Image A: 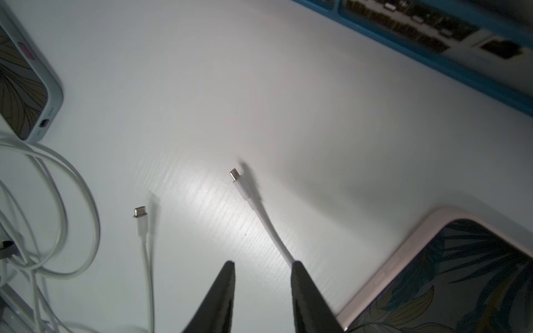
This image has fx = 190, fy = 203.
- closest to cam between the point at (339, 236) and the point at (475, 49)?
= point at (475, 49)
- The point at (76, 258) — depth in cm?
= 21
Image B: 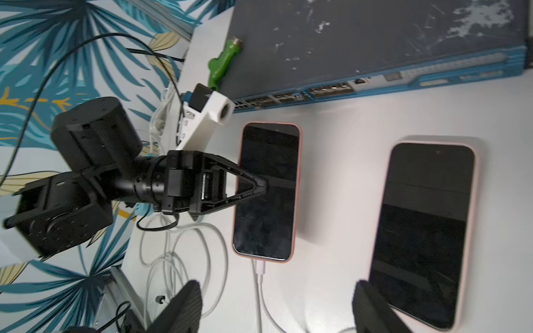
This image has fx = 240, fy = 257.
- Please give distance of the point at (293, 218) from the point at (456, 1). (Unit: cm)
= 25
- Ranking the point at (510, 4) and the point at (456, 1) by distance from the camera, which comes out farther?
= point at (456, 1)
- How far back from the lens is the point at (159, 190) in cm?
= 29
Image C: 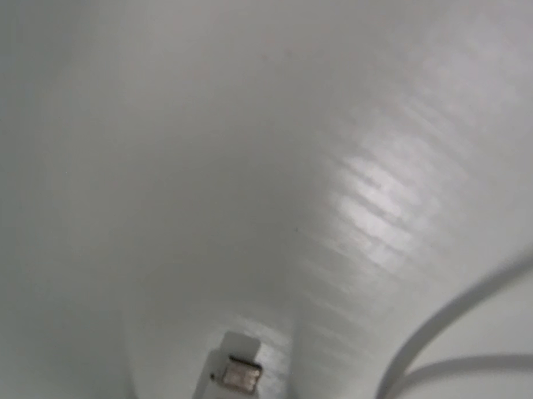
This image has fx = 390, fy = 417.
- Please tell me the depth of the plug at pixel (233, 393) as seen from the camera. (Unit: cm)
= 8
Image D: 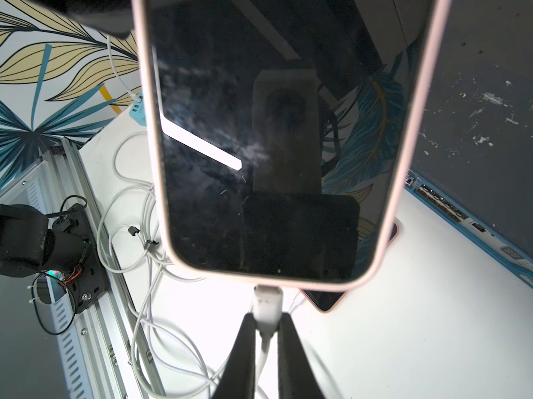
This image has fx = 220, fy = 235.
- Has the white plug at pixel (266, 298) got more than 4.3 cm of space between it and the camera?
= yep
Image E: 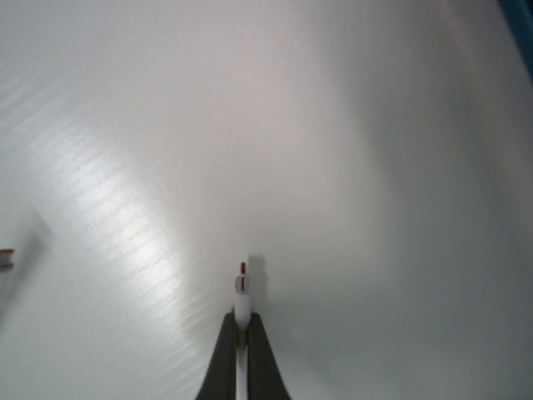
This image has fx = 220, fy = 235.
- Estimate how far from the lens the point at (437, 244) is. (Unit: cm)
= 10
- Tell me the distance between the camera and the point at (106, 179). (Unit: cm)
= 8
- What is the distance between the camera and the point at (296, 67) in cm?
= 8
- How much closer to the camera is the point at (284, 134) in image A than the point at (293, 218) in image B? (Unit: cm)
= 14
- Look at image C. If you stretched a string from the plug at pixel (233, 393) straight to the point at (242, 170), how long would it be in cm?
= 5
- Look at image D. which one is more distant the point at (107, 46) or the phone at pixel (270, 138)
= point at (107, 46)
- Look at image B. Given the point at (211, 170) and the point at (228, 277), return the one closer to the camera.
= point at (211, 170)
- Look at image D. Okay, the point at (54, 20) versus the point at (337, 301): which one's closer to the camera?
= point at (337, 301)
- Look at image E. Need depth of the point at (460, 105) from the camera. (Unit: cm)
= 9
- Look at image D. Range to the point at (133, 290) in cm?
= 38
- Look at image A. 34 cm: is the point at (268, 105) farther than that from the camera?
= nope
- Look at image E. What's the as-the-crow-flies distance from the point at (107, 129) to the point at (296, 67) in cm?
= 7
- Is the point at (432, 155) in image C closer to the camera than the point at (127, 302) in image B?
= yep
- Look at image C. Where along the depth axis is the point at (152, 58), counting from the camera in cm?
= 6
